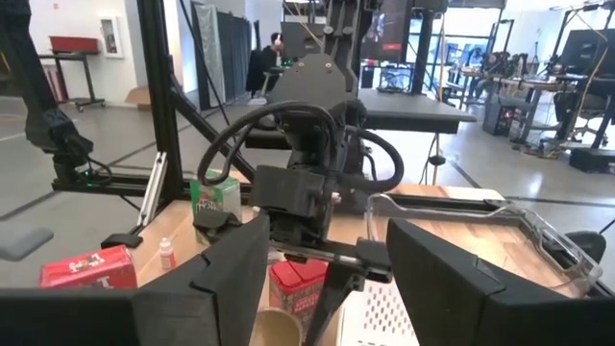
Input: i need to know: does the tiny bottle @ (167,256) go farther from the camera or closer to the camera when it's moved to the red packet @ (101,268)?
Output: closer
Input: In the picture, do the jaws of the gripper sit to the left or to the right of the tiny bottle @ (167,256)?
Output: right
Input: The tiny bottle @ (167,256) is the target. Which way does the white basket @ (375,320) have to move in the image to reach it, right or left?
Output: left
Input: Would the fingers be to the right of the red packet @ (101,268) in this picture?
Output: yep
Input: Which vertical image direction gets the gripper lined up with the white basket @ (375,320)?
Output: down
